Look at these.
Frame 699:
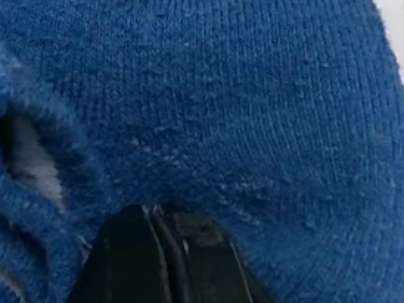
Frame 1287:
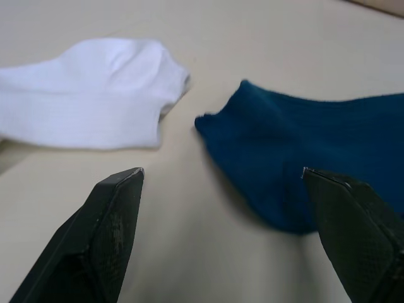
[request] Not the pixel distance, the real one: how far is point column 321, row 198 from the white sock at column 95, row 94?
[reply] 12.7 cm
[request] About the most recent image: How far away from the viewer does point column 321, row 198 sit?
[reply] 8.5 cm
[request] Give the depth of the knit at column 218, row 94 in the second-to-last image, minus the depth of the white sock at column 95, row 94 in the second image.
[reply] -4.6 cm
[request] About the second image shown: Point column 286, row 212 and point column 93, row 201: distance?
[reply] 7.8 cm
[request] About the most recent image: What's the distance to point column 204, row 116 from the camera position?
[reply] 14.2 cm
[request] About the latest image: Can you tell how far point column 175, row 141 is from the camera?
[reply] 13.6 cm
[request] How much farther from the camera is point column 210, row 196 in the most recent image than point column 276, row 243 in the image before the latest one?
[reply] 2.2 cm
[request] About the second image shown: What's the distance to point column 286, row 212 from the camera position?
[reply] 10.8 cm
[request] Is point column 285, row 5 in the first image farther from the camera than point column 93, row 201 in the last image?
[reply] Yep
